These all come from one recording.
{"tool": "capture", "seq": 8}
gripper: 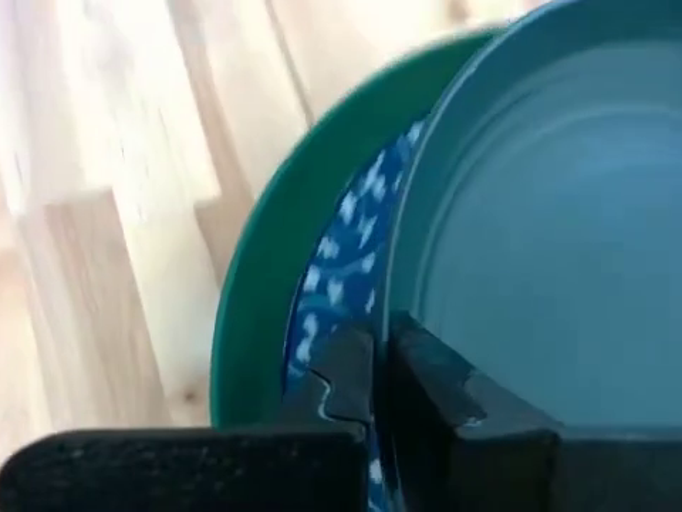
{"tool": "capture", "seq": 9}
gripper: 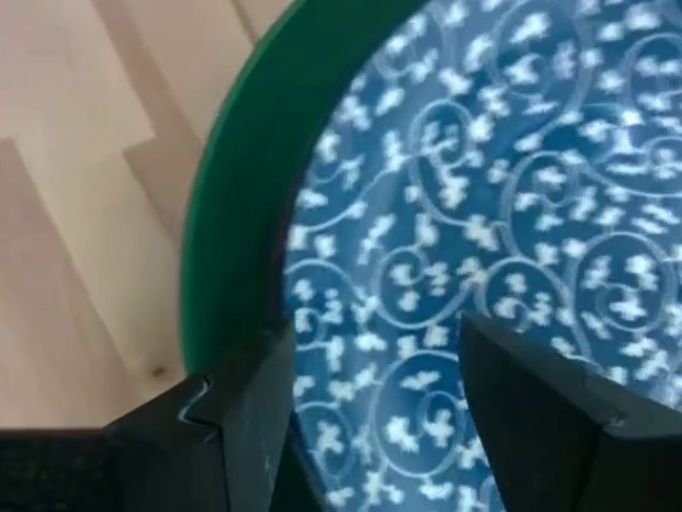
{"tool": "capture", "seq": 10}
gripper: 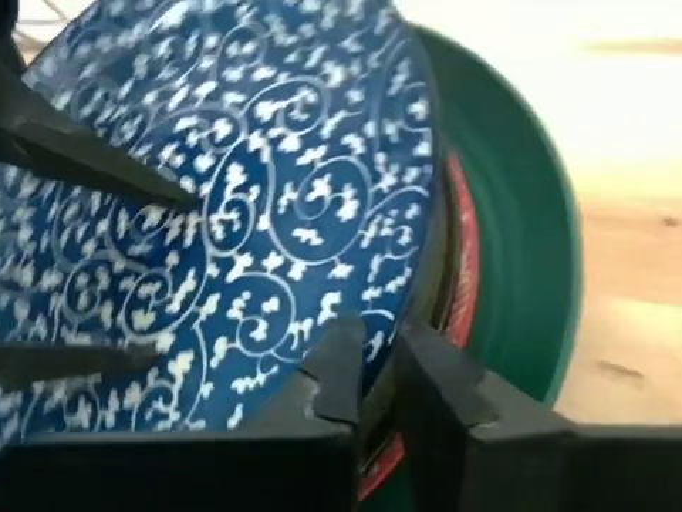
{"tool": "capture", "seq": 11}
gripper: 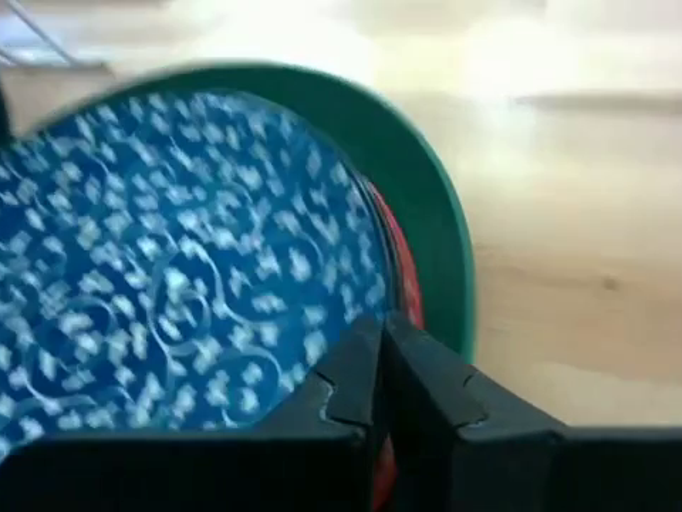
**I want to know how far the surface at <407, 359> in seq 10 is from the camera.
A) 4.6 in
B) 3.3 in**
B)

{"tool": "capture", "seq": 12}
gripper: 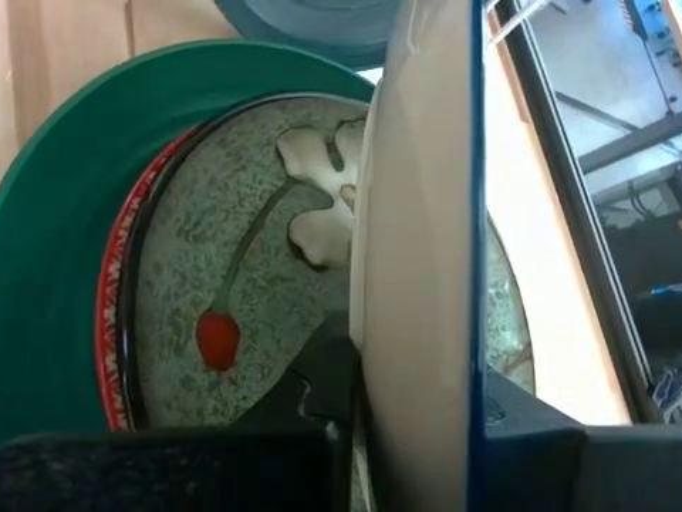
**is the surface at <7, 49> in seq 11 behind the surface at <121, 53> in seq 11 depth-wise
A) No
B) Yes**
B)

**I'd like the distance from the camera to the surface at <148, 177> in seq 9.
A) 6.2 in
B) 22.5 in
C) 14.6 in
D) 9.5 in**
A)

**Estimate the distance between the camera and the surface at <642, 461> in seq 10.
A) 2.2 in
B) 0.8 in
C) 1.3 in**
C)

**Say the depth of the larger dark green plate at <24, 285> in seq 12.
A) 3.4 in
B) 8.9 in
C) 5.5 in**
C)

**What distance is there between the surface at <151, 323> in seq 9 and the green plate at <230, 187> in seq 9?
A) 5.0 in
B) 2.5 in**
B)

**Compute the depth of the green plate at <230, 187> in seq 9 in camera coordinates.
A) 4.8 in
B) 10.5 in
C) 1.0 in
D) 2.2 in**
A)

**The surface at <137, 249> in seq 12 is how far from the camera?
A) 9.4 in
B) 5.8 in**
B)

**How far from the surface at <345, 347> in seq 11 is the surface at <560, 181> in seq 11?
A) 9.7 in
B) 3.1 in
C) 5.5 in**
C)

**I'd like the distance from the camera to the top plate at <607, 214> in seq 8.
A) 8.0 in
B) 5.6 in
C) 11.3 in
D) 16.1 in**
B)

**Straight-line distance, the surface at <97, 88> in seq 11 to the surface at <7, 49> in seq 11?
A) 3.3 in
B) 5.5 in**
B)

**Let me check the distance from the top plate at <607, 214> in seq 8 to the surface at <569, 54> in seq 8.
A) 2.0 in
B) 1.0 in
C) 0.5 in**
A)

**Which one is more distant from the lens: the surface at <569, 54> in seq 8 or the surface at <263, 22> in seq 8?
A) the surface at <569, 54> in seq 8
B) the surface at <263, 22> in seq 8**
B)

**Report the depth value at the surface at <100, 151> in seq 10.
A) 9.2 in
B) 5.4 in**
B)

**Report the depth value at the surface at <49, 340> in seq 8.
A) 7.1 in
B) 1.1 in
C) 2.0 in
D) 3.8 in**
A)

